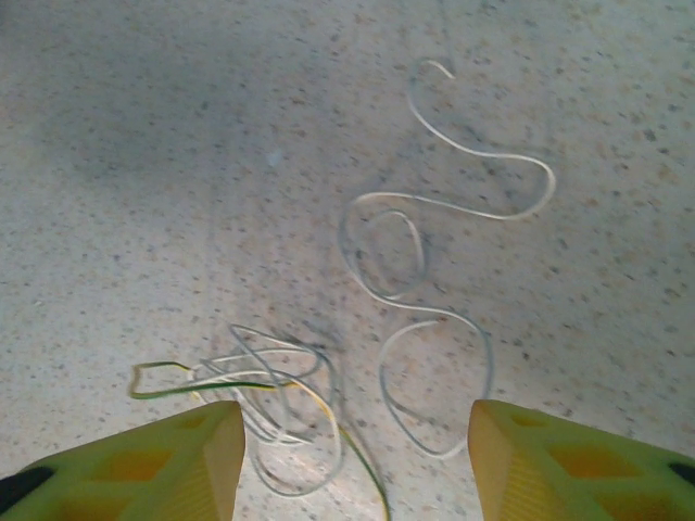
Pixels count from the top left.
Pixel (295, 204) is how far from the camera?
From where the picture was taken, pixel (295, 204) is about 213 mm away.
How far away does pixel (182, 455) sit from the point where this was shot?
In this image, the depth of pixel (182, 455) is roughly 68 mm.
Which has the larger distance to the camera, pixel (517, 352) or pixel (457, 102)?
Of the pair pixel (517, 352) and pixel (457, 102), the one farther out is pixel (457, 102).
